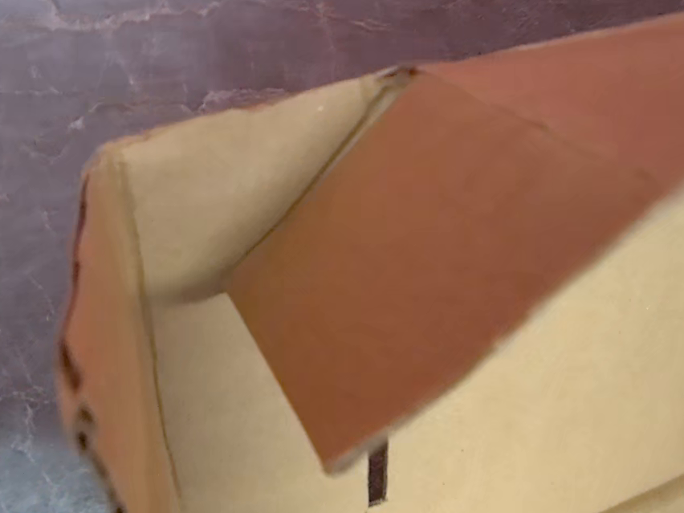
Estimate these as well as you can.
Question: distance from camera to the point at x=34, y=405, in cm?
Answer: 15.3 centimetres.

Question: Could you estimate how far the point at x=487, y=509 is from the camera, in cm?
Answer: 18.4 centimetres.

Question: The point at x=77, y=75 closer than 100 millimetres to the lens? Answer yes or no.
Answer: No.

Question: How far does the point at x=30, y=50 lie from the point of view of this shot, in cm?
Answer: 18.0 centimetres.

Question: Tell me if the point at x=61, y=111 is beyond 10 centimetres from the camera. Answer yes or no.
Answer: Yes.

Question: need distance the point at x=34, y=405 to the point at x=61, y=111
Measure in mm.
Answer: 99 millimetres.

